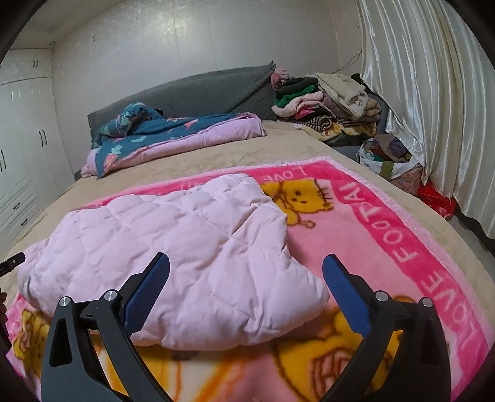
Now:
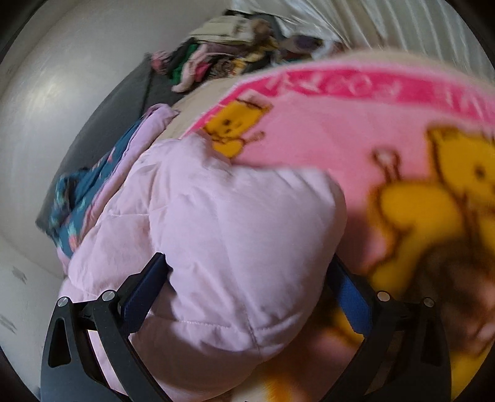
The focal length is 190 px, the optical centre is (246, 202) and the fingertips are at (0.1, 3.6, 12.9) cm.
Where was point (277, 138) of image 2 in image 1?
[318, 236]
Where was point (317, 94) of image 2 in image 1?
[363, 223]
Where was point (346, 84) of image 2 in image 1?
[385, 229]
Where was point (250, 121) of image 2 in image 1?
[311, 207]
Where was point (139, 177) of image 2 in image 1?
[232, 207]
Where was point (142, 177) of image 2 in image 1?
[234, 208]
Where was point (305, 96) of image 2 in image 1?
[355, 218]
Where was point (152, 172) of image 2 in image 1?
[245, 212]
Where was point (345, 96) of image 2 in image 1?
[377, 238]
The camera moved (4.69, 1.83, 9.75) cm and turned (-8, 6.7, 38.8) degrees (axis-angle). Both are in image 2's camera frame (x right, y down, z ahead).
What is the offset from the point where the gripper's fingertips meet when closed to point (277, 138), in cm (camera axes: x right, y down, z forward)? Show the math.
Same point in image 1: (318, 236)
Lens distortion: too large to triangulate
Estimated depth ≈ 21.9 cm
Right of the camera ≈ 3.7 cm
Down from the camera ≈ -7.8 cm
From the fingertips = (right, down, depth) − fingertips = (3.7, -7.8, 21.9) − (0.1, 3.6, 12.9) = (3.6, -11.4, 9.0) cm
Would closing now pinch that exact spot? no
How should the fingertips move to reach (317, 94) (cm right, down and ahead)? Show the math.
Same point in image 1: (363, 223)
Lens distortion: too large to triangulate
Estimated depth ≈ 22.6 cm
Right of the camera ≈ 10.1 cm
Down from the camera ≈ -15.4 cm
From the fingertips = (right, down, depth) − fingertips = (10.1, -15.4, 22.6) − (0.1, 3.6, 12.9) = (10.0, -19.0, 9.7) cm
Would closing now pinch that exact spot? no
